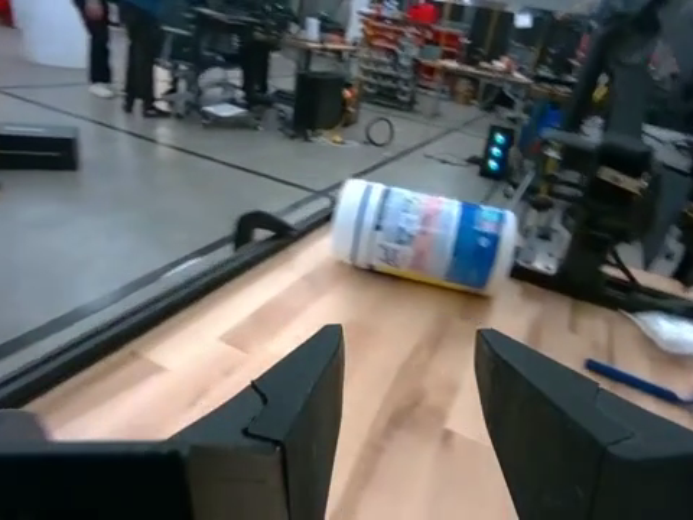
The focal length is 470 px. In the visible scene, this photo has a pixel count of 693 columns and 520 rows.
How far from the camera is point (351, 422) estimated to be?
0.37 m

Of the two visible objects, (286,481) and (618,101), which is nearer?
(286,481)

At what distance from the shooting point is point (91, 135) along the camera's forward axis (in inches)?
139.65

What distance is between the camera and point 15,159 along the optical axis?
9.025 ft

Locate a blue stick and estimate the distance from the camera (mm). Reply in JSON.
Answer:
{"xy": [643, 384], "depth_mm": 451}

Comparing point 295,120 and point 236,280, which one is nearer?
point 236,280

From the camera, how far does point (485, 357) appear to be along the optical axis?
0.10m

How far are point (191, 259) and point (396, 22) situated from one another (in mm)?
4218

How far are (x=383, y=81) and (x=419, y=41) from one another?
1.956 ft

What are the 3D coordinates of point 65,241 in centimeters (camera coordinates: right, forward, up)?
(-128.9, 219.7, 8.3)

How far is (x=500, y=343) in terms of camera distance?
94 millimetres

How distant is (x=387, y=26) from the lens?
5.25 m

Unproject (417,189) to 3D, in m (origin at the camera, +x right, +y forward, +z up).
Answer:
(0.541, 3.509, 0.526)

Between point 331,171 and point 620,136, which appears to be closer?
point 620,136

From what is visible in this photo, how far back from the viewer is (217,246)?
2.36 metres

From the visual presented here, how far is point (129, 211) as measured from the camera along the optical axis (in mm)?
2559

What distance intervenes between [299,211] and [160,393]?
2.54 metres

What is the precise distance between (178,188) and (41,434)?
9.461ft
